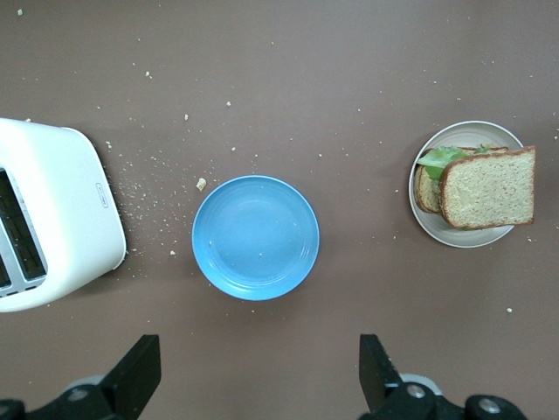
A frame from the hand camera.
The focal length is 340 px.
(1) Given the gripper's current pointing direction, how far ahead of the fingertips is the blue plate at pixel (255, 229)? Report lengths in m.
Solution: roughly 0.380 meters
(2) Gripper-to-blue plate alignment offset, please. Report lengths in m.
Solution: left: 0.034 meters, then up: 0.004 meters
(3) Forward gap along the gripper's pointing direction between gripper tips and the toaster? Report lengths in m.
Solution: roughly 0.227 meters
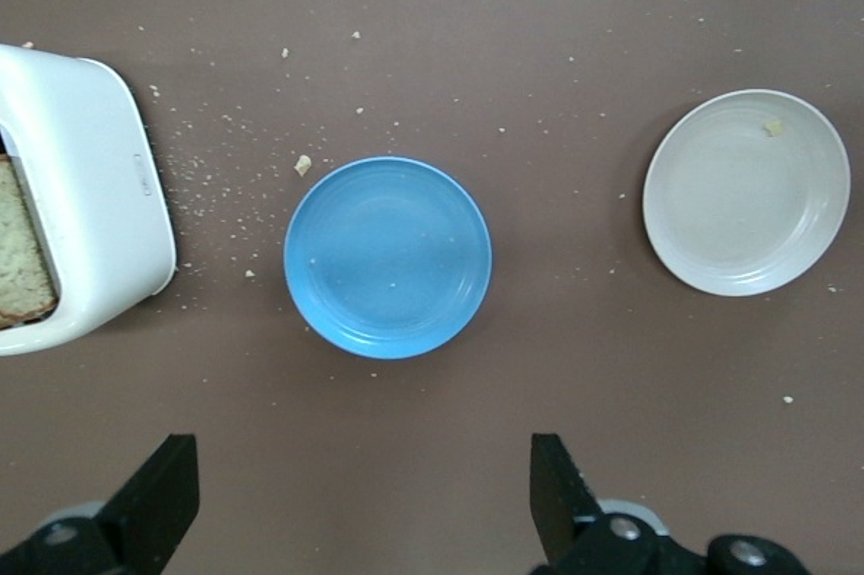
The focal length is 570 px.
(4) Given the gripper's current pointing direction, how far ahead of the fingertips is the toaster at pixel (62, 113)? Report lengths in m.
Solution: roughly 0.255 meters
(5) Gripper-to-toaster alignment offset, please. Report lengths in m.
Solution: left: 0.237 meters, then up: 0.127 meters
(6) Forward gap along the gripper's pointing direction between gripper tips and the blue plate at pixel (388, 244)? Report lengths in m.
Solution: roughly 0.393 meters
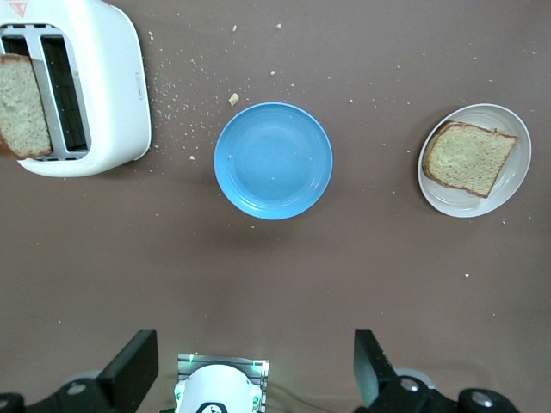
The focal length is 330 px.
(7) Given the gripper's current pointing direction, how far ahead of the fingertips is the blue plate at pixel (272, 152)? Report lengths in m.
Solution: roughly 0.417 meters
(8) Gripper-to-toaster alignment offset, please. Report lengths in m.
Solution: left: 0.210 meters, then up: 0.229 meters
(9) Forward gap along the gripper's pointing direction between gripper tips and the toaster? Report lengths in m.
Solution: roughly 0.224 meters
